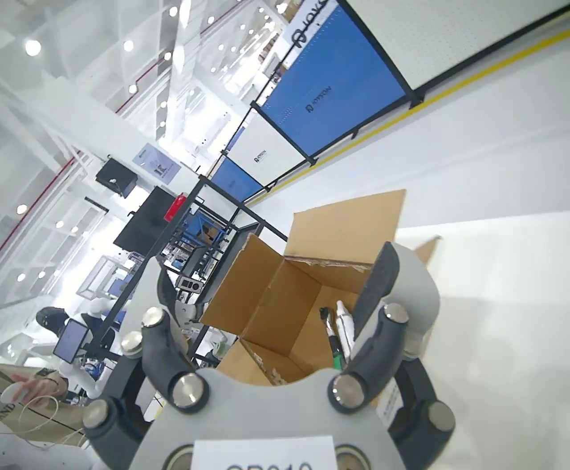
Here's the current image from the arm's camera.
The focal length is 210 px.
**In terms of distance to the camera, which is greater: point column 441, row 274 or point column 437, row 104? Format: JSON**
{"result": "point column 437, row 104"}

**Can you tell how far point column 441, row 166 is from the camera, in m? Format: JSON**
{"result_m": 1.30}

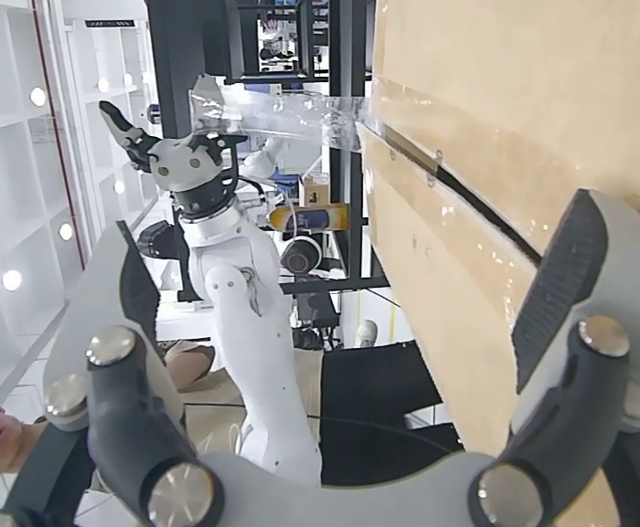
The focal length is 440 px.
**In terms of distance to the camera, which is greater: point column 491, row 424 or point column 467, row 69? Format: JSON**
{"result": "point column 491, row 424"}

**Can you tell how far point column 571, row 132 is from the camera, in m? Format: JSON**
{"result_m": 0.11}

